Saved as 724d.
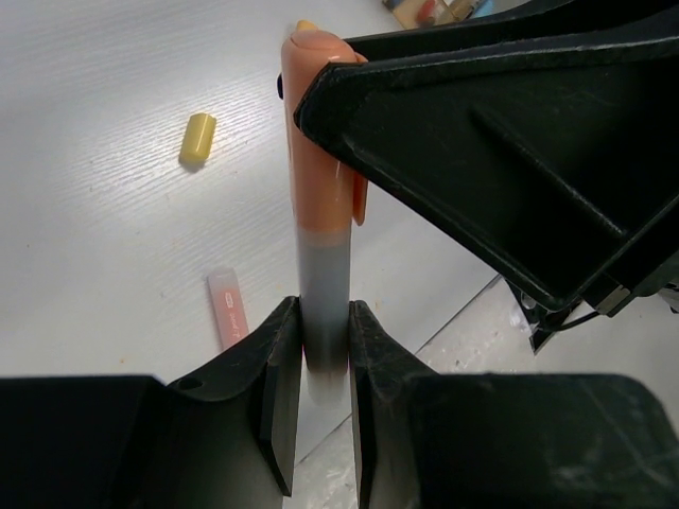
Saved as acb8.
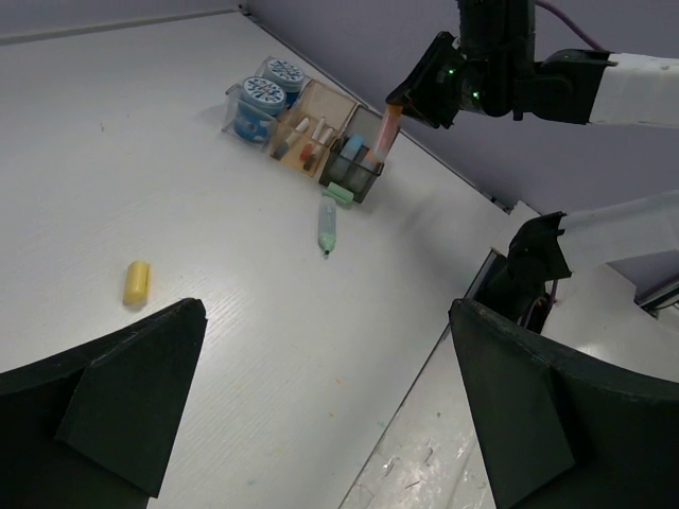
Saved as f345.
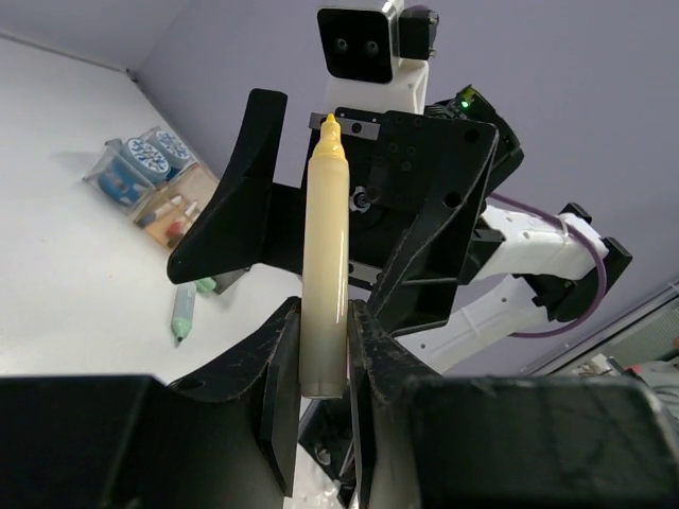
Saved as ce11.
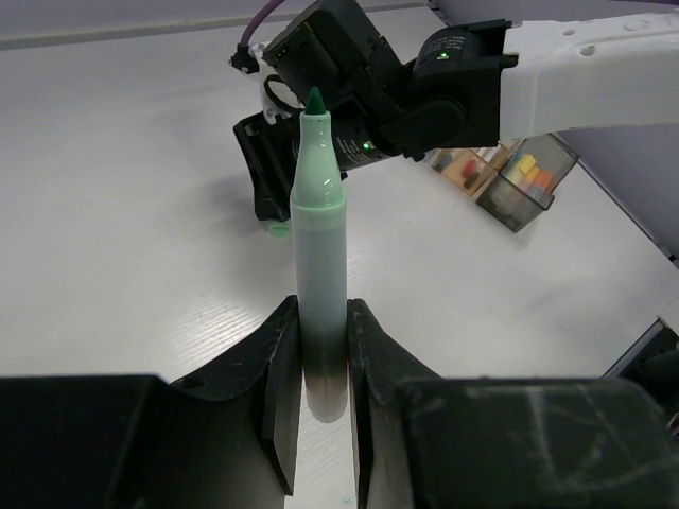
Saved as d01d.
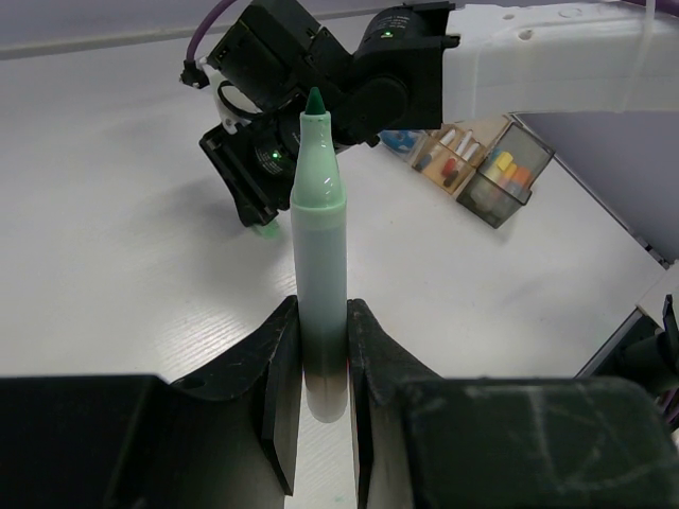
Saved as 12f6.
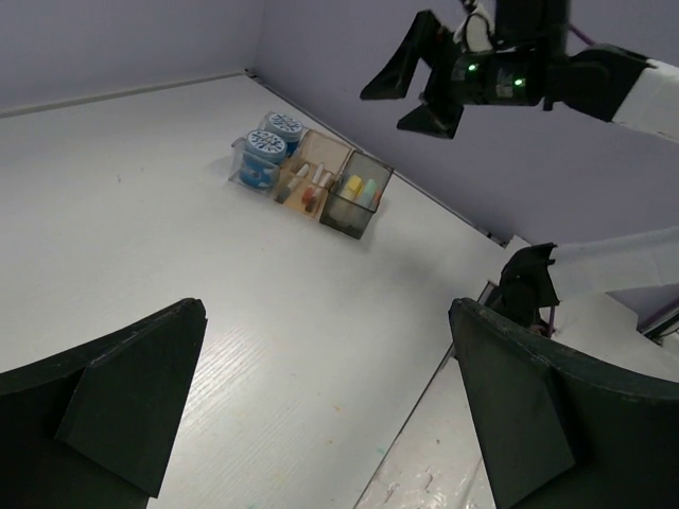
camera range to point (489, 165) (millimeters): 806
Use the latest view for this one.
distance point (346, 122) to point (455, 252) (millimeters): 405
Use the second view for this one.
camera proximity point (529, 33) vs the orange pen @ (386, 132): point (529, 33)
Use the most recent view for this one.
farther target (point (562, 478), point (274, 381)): point (274, 381)
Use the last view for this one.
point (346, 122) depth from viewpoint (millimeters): 933
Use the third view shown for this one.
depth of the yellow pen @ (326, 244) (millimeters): 128
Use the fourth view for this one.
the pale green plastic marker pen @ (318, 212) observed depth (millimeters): 96
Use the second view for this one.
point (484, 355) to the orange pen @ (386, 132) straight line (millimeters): 532
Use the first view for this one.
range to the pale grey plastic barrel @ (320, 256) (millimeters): 115
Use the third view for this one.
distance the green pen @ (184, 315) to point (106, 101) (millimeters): 451
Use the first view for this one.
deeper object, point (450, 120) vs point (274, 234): point (274, 234)
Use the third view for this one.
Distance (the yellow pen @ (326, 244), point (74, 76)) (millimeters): 767
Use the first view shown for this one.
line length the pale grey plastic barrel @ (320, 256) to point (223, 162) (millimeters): 287
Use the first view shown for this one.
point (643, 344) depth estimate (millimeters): 654
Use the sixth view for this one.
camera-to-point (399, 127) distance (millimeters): 606
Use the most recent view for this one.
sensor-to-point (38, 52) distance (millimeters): 604
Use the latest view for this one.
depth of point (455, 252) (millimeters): 737
